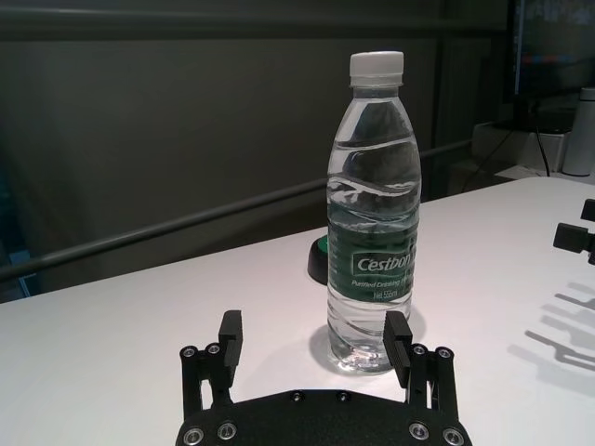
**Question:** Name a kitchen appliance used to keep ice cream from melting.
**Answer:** A freezer

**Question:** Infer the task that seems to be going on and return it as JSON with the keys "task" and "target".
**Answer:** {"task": "reaching to grasp an object on a table", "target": "clear plastic water bottle"}

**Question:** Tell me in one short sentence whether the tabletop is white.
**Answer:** Yes, the tabletop is white.

**Question:** How much is the distance from the spot at pixel (245, 81) to the spot at pixel (548, 25) in mm?
**Answer:** Approximately 738 mm

**Question:** How far apart, point to point, are the spot at pixel (81, 191) and the bottle at (375, 214) in mm?
**Answer:** Approximately 767 mm

**Question:** Is it more than 120 mm from the camera to the bottle at (375, 214)?
**Answer:** Yep

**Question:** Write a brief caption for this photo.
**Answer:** Robot gripper facing a water bottle

